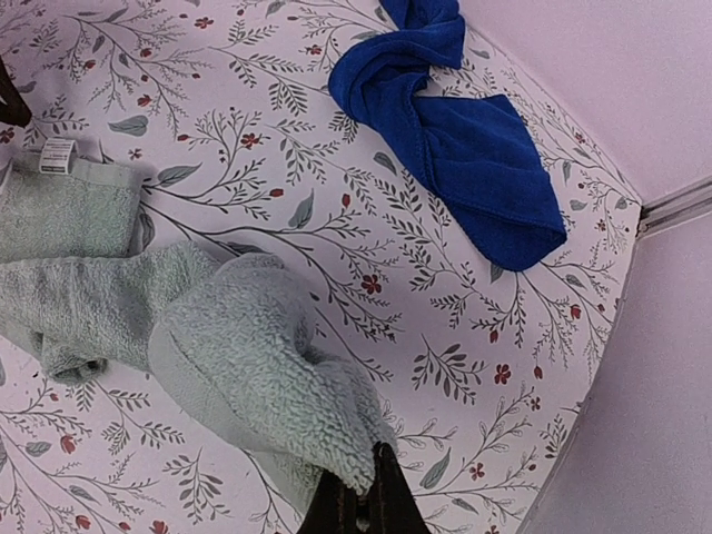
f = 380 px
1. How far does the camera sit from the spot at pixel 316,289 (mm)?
roughly 251 mm
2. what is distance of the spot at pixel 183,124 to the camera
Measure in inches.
roughly 9.9 in
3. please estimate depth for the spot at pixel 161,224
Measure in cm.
roughly 23.1 cm
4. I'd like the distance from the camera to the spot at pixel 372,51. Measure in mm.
roughly 261 mm
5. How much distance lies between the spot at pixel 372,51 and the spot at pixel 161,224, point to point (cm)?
roughly 20.0 cm
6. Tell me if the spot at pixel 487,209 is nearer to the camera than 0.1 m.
no
